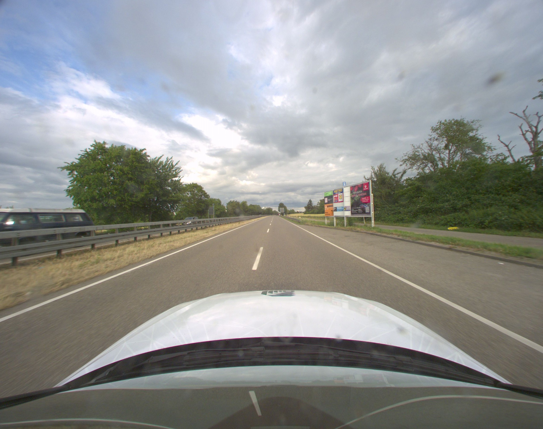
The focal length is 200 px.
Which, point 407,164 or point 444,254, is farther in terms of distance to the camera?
point 407,164

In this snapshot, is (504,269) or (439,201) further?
(439,201)

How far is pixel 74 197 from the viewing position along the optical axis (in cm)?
2290

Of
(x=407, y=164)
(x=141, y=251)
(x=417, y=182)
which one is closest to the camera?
(x=141, y=251)

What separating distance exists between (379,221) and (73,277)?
25328 mm

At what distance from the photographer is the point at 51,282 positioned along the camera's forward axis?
14.8 ft

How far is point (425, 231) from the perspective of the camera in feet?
44.2

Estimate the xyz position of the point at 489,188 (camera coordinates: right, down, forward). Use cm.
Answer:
(1536, -176, 1457)

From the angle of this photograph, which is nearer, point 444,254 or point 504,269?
point 504,269

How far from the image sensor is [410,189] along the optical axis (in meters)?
23.0

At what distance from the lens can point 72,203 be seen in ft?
76.9

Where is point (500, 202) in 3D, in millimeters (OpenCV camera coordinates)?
(14644, -721, 13225)

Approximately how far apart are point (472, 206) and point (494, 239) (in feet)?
23.7

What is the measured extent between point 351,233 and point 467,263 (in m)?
9.04

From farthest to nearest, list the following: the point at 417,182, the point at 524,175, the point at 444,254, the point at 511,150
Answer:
the point at 417,182
the point at 511,150
the point at 524,175
the point at 444,254

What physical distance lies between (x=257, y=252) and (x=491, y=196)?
629 inches

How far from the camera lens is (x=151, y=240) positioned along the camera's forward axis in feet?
40.7

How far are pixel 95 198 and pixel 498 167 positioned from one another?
38.0m

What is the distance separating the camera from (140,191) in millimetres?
29339

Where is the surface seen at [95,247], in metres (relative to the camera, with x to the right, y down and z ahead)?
(-9.34, 1.72, 10.52)

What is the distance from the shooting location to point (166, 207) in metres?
35.9

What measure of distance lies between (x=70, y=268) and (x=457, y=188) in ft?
78.4

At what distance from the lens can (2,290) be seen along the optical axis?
13.2 feet
